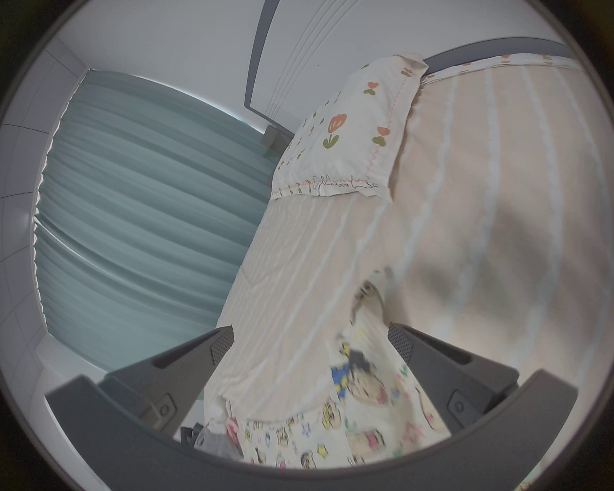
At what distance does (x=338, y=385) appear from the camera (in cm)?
15.9

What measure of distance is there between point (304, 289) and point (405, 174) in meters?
0.279

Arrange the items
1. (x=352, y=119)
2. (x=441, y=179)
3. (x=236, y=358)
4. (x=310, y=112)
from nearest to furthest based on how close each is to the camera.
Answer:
(x=441, y=179), (x=352, y=119), (x=236, y=358), (x=310, y=112)

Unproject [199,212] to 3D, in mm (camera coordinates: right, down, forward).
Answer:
(-834, -261, 1132)

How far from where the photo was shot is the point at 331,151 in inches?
10.97

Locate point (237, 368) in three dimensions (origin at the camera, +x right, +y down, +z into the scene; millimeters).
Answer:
(-244, 434, 474)

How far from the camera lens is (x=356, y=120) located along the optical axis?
24.4 centimetres

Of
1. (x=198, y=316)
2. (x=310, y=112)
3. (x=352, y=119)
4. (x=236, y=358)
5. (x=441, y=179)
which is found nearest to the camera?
(x=441, y=179)

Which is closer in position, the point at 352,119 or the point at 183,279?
the point at 352,119

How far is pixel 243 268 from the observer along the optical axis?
954 mm

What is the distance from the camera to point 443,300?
126mm

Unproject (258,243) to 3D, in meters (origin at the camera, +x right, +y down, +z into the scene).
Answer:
(-0.251, -0.011, 0.845)

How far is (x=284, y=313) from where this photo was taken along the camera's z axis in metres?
0.363

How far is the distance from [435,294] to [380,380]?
0.316 feet

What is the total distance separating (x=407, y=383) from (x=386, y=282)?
0.114 metres

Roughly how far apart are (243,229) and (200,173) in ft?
1.844

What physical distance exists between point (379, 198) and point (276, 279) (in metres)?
0.351

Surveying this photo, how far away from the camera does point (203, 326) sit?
134.7cm

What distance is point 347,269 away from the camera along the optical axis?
25.5 centimetres

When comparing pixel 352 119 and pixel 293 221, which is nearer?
pixel 352 119

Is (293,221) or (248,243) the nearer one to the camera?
(293,221)

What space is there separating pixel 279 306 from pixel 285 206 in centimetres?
40.3

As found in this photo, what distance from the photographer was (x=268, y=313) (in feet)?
1.413
